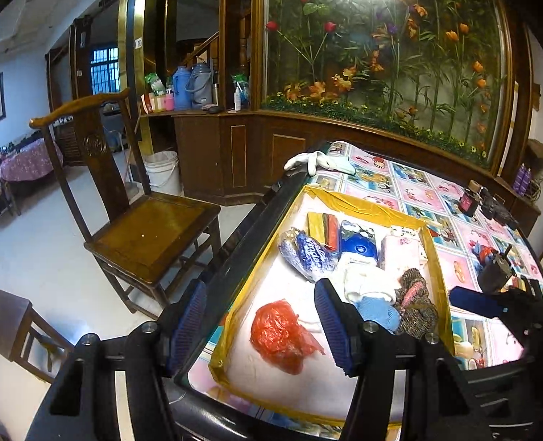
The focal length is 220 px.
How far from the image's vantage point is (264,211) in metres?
0.39

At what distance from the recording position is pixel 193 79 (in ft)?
4.31

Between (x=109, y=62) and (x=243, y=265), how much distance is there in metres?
4.76

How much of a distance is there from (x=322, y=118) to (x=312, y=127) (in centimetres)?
9.6

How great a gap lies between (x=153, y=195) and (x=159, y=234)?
1.022 ft

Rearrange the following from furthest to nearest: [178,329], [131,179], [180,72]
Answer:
1. [131,179]
2. [180,72]
3. [178,329]

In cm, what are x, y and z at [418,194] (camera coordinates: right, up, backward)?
(39.3, 7.2, -50.1)

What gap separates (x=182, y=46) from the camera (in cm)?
153.1

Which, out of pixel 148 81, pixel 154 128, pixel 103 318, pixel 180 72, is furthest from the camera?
pixel 154 128

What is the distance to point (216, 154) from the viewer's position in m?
1.52

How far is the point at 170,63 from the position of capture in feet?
5.11

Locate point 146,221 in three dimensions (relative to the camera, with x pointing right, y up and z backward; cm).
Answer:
(-48.3, -0.2, -77.3)

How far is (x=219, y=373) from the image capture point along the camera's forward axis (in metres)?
0.14

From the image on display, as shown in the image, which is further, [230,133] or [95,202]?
[95,202]

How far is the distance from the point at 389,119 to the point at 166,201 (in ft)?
4.56

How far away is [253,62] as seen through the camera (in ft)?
4.01

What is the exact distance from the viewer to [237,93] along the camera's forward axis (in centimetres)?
137.8

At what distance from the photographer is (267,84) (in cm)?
135.5

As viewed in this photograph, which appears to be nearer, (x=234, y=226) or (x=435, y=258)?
(x=435, y=258)

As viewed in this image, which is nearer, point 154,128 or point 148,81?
point 148,81

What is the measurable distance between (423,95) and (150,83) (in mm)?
2076

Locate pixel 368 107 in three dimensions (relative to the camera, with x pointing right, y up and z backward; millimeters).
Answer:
(637, 733, -1223)

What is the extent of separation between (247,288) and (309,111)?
140.0 centimetres
